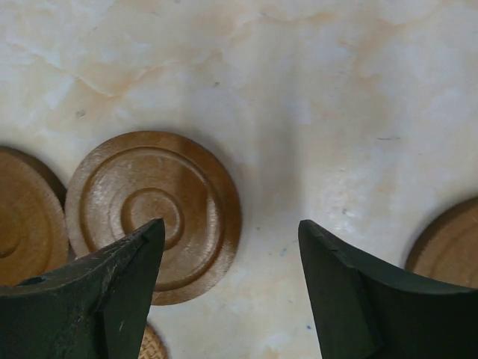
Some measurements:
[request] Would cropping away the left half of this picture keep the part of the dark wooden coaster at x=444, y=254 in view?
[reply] Yes.
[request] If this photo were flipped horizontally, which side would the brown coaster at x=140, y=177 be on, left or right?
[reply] Right.
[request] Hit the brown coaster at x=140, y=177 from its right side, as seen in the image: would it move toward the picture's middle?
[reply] No.
